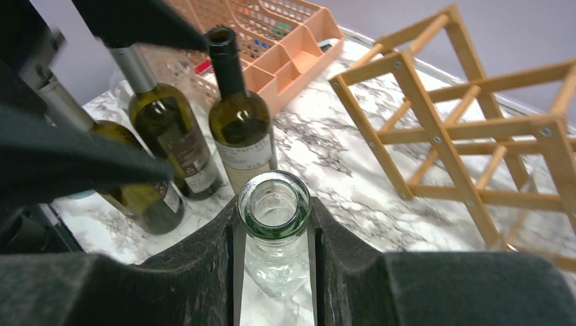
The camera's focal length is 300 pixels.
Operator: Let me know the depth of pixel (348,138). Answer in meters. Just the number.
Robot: 0.554
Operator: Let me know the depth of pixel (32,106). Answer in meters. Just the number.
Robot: 0.155
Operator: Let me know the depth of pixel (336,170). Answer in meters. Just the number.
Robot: 0.518
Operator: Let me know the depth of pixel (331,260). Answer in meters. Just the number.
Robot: 0.073
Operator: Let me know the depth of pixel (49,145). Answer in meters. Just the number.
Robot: 0.119
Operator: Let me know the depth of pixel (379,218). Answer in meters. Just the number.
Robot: 0.464
